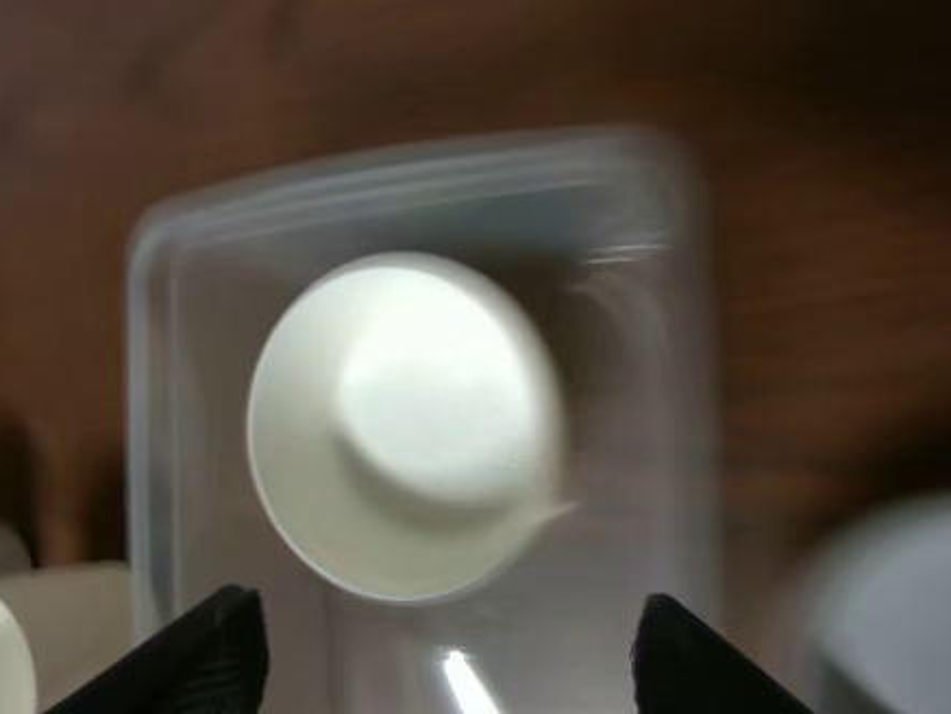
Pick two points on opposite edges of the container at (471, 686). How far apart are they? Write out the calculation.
Real span ≈ 22.3 cm
Edge pixels: (129, 471), (714, 452)
Apparent span = √((714 − 129)² + (471 − 452)²) = 585 px
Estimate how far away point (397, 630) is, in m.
0.330
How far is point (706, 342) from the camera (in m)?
0.277
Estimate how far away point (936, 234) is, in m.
0.247
